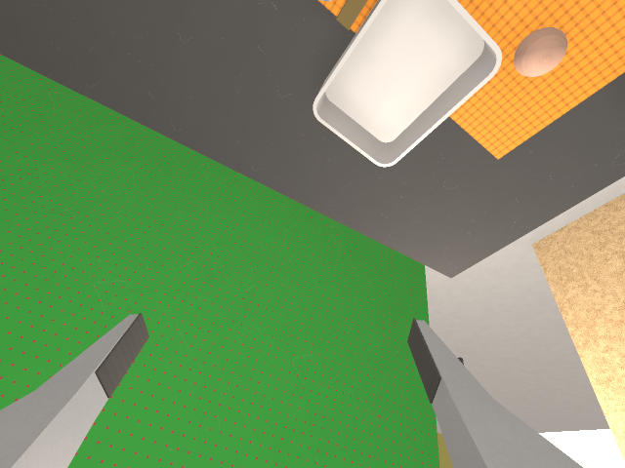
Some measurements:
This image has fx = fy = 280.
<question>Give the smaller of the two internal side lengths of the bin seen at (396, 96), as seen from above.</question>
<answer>Around 5.5 in</answer>
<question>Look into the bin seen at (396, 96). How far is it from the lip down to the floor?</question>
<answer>Around 2.6 in</answer>
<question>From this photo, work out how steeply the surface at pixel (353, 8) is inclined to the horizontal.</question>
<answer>Around 0 degrees</answer>
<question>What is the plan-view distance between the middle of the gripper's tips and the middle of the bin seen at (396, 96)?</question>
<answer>Around 2.2 in</answer>
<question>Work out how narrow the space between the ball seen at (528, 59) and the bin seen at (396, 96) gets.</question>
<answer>Around 1.1 in</answer>
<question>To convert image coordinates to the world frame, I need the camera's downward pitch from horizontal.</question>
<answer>Around 42 degrees</answer>
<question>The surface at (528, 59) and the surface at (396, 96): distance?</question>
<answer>Around 6.1 in</answer>
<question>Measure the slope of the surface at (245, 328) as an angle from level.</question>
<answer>Around 90 degrees</answer>
